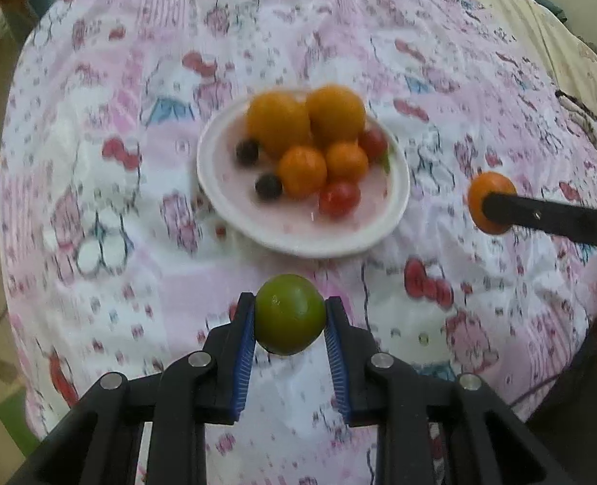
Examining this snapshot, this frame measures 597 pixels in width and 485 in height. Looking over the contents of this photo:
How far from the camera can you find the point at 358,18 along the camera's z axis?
0.396 metres

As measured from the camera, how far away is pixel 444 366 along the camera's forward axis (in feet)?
0.699

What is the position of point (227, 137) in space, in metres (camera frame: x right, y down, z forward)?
(-0.068, -0.100, 0.265)

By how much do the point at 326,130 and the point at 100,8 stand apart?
404 mm

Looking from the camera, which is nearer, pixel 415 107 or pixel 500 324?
pixel 500 324

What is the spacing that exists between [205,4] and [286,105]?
0.314 m

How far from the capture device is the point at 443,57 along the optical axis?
1.227ft

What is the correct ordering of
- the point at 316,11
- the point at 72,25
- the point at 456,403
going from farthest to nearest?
the point at 316,11 → the point at 72,25 → the point at 456,403

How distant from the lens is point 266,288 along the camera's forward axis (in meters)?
0.113

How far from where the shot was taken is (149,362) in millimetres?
179

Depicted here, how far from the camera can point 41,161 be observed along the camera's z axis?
0.730 ft

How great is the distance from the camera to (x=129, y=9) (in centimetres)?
29.3

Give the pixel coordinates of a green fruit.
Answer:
(290, 314)

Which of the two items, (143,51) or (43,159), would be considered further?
(143,51)

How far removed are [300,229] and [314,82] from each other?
19.6 cm

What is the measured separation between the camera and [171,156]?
24.3 cm

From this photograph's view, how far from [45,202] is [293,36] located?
365mm

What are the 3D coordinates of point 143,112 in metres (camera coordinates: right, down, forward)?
(-0.159, -0.133, 0.255)
